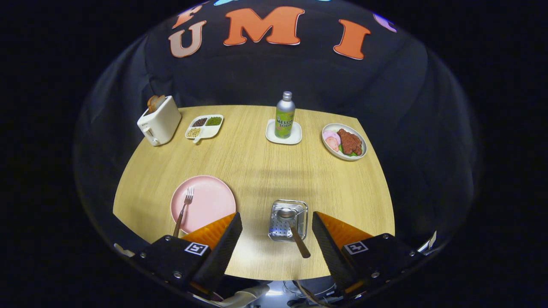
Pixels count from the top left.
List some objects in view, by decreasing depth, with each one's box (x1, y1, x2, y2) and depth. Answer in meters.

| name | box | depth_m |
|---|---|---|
| white divided dish | [265, 119, 302, 145] | 0.506 |
| white divided dish | [185, 114, 224, 143] | 0.493 |
| brown meat | [337, 129, 362, 156] | 0.466 |
| green bottle | [275, 91, 295, 139] | 0.393 |
| pink plate | [170, 175, 236, 234] | 0.343 |
| silver fork | [173, 188, 194, 237] | 0.330 |
| spoon with wooden handle | [277, 208, 311, 258] | 0.318 |
| metal tray | [268, 199, 308, 242] | 0.296 |

